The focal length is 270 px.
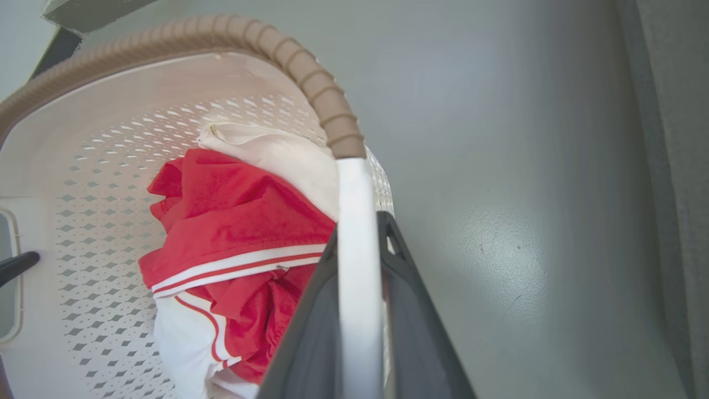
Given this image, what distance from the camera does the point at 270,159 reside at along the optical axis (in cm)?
17.7

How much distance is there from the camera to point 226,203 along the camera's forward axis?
183 millimetres

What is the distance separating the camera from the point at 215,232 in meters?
0.166

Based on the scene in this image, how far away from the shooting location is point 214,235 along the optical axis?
0.165 metres

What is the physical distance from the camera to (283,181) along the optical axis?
17.6cm

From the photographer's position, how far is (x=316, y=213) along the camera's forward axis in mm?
171

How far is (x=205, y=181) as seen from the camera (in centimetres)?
18.4

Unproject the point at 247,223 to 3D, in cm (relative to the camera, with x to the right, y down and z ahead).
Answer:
(-6.7, 1.5, 16.9)

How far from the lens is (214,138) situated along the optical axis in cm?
18.5

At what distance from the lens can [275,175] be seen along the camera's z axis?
17.7 centimetres
